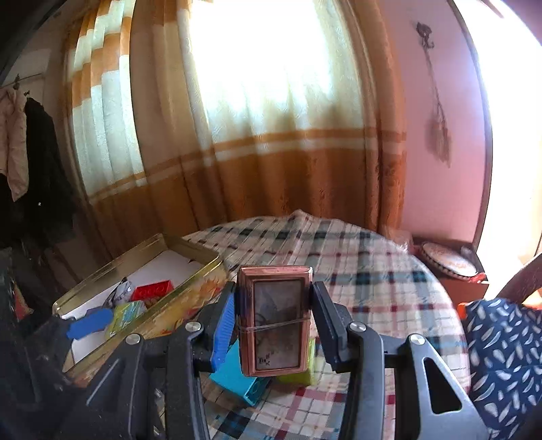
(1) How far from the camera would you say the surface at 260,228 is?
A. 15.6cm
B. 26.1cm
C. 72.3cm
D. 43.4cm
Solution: D
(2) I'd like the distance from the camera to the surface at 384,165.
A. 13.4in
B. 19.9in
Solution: B
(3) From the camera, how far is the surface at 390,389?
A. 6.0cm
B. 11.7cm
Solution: B
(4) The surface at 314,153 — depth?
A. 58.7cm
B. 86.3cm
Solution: A
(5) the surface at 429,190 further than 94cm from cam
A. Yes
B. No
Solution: B
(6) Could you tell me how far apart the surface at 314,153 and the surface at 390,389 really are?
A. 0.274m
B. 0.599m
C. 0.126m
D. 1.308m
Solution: B
